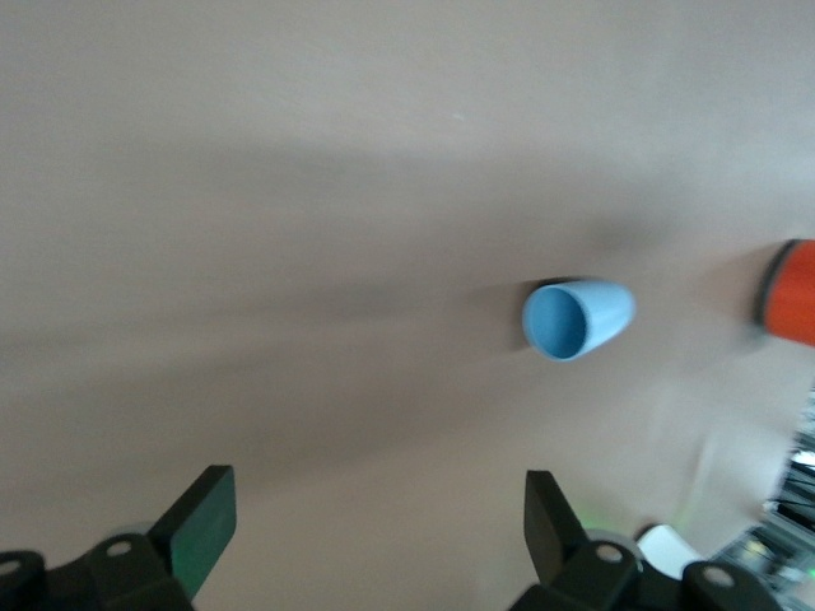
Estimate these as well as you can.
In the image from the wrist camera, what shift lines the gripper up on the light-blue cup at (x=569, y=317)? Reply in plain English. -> Needs 17.5 cm right and 2.4 cm up to point at the light-blue cup at (x=569, y=317).
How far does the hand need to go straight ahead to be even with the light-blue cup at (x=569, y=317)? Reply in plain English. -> Roughly 35.5 cm.
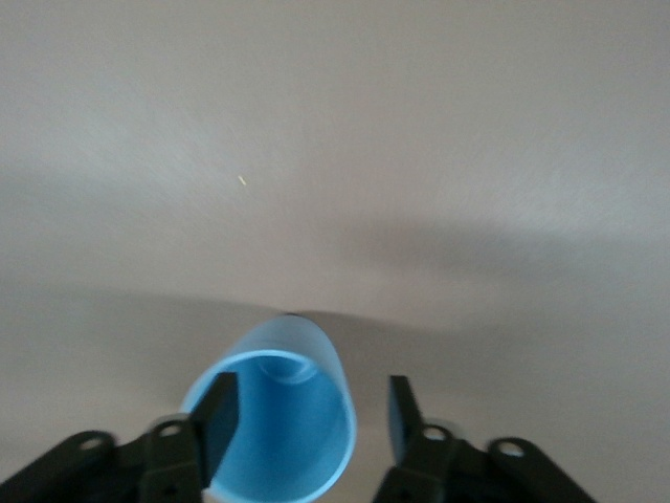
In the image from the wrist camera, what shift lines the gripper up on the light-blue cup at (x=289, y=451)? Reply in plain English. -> Needs 1.7 cm left and 5.0 cm down to point at the light-blue cup at (x=289, y=451).
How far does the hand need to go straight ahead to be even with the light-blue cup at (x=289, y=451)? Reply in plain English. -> Roughly 5.4 cm.
